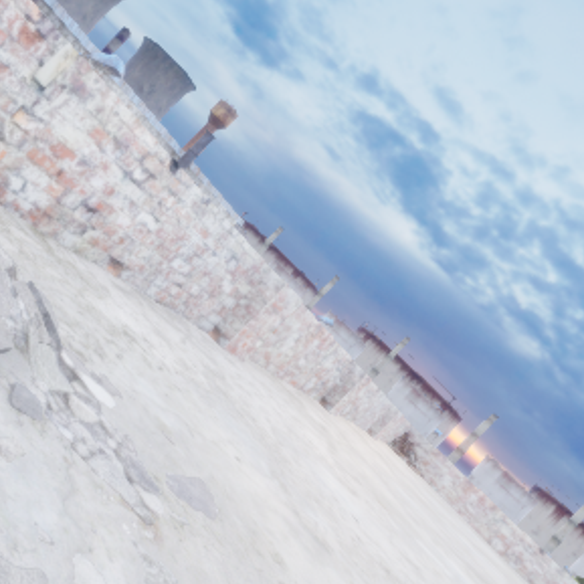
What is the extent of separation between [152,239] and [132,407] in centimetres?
210

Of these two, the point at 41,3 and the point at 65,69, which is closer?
the point at 65,69

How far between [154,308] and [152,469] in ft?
8.49

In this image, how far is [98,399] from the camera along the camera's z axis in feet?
6.40

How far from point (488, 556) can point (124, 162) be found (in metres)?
11.1

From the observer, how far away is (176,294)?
4826 millimetres

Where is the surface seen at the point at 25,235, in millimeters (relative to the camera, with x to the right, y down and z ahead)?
(-1297, -276, 2946)

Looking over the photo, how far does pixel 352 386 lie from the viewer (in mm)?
9801

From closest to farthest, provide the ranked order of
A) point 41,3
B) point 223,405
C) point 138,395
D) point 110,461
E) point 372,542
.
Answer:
point 110,461 < point 138,395 < point 223,405 < point 372,542 < point 41,3

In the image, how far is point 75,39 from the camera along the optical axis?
24996 mm

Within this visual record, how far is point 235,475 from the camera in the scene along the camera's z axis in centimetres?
261

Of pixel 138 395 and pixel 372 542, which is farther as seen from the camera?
pixel 372 542

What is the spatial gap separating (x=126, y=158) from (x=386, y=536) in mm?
3021

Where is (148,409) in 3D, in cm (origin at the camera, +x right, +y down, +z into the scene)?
(-54, 42, 235)

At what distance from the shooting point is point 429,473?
17849 millimetres

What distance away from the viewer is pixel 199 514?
193 cm

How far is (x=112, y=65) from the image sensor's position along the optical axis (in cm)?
1360

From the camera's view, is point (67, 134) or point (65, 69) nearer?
point (65, 69)

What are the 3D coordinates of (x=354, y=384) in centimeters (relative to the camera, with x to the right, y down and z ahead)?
(82, 132, 980)

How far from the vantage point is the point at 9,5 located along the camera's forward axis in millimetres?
2369

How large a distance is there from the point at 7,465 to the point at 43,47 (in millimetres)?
2034

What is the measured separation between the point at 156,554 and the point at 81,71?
87.4 inches

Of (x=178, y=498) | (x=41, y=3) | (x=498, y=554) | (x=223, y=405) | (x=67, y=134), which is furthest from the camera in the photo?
(x=41, y=3)
